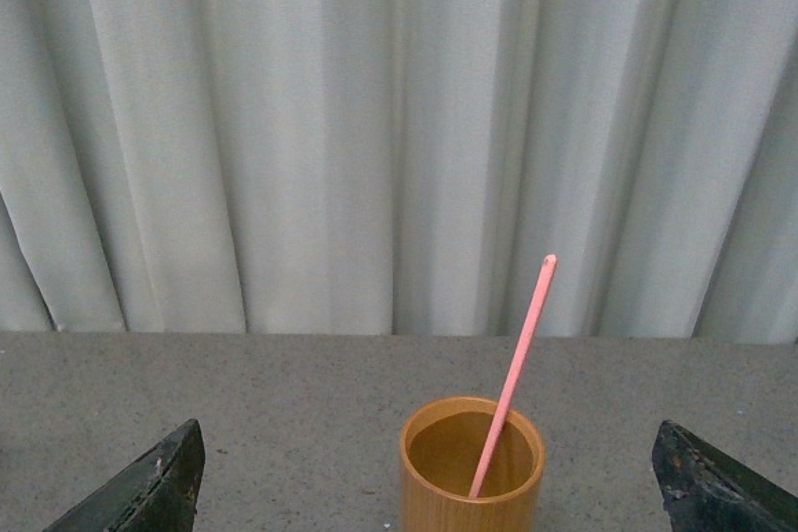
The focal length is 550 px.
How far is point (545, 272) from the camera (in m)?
0.276
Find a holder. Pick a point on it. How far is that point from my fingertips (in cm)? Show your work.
Where the fingertips would meet: at (415, 434), depth ≈ 10.0 cm
Holder: at (467, 531), depth ≈ 28.6 cm
Ahead = object depth − fingertip depth = 28.6 − 10.0 = 18.6 cm
Right of the fingertips ≈ 4.2 cm
Down from the fingertips ≈ 9.3 cm
Total distance = √(ahead² + right² + down²) = √(18.6² + 4.2² + 9.3²) = 21.2 cm
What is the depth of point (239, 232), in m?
0.596
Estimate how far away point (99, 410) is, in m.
0.525
